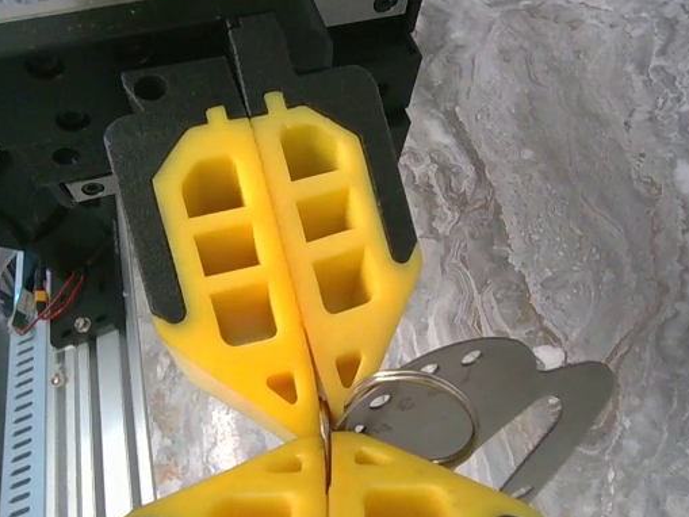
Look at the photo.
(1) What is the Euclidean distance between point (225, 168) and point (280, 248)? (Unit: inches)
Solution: 0.7 in
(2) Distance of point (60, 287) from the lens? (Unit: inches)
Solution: 18.8 in
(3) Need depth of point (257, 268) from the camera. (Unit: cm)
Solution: 9.4 cm
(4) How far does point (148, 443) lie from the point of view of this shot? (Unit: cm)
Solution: 39.3 cm
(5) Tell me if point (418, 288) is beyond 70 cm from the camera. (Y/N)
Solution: N
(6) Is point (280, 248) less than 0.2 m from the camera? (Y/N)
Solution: Y
